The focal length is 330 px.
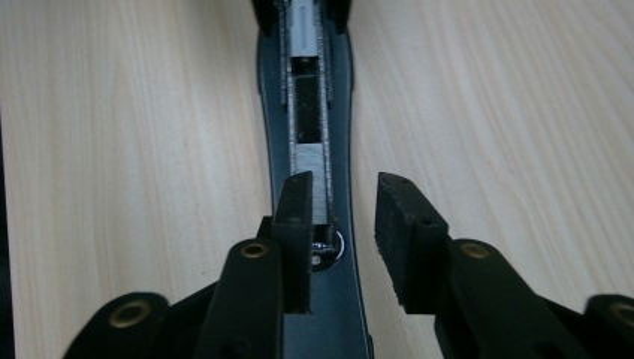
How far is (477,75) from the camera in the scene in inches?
7.41

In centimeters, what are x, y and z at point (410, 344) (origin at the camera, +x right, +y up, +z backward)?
(4.6, -8.2, -16.0)

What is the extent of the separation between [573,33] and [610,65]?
0.028m

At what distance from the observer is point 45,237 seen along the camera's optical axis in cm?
16.9

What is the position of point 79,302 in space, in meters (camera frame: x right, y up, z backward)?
(-0.119, -0.062, -0.163)

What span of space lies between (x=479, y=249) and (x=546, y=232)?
0.436ft

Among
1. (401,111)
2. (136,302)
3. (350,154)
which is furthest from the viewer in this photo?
(401,111)

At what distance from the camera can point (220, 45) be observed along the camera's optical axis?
7.52 inches

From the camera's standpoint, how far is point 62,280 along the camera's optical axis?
165mm

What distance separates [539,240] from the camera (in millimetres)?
170

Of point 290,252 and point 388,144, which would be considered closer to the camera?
point 290,252

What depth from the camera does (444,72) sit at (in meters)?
0.189

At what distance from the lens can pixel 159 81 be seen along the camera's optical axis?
0.186 m

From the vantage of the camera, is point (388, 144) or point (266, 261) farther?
point (388, 144)

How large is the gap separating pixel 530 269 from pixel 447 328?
0.444ft

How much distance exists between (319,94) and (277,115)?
0.110 feet

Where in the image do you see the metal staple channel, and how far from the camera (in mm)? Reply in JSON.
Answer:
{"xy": [307, 112], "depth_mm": 139}

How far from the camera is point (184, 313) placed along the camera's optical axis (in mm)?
63
